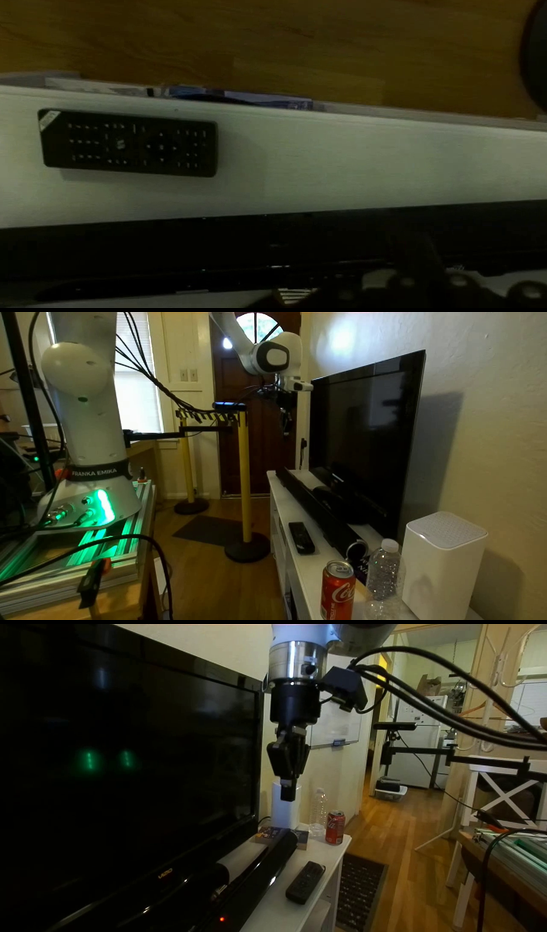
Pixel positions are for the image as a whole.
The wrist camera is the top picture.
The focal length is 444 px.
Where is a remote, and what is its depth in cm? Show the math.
Pixel: (128, 144)
Opposite edges: (40, 137), (218, 149)
Size in pixels = √((218 - 40)² + (149 - 137)²) = 178 px
Actual size ≈ 16.5 cm
Distance = focal length · actual size / size in pixels = 444 · 16.5 / 178 = 41.2 cm
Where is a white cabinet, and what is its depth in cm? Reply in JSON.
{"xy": [424, 158], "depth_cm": 47.3}
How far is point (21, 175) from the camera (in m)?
0.45
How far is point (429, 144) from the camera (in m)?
0.47
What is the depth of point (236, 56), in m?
1.03
